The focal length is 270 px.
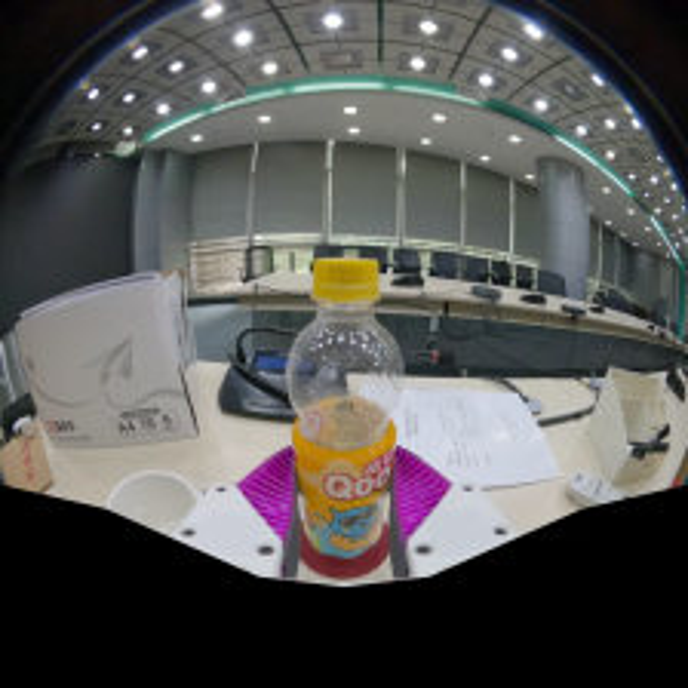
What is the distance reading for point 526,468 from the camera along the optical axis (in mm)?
254

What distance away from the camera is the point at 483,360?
5.870 ft

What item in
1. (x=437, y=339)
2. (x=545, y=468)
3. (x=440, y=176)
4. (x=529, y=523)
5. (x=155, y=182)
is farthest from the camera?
(x=440, y=176)

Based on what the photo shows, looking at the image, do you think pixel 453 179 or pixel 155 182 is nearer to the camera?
pixel 155 182

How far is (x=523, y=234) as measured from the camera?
485.7 centimetres

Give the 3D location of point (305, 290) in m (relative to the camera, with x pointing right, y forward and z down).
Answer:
(-0.223, 1.518, -0.305)

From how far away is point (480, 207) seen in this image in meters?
4.597

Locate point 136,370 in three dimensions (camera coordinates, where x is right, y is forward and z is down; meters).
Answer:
(-0.249, 0.248, 0.032)

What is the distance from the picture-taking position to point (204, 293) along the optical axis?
15.117 ft

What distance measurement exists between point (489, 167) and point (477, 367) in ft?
16.341

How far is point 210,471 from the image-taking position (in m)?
0.266

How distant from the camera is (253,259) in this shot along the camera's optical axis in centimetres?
432.9

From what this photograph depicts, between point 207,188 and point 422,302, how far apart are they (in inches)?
184.66

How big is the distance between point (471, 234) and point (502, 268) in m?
0.991

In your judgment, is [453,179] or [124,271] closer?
[124,271]

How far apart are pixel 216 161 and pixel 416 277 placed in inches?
183.04

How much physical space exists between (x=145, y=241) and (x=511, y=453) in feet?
15.633

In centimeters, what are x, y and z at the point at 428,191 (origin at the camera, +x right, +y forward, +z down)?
(162.8, 442.8, -292.8)

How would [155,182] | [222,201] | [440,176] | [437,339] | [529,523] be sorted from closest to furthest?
1. [529,523]
2. [437,339]
3. [155,182]
4. [222,201]
5. [440,176]

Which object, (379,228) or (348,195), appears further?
(379,228)

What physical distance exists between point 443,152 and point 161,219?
16.906ft

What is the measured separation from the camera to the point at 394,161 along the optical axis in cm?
414.8

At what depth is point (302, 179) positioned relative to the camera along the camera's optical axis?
412.0 cm
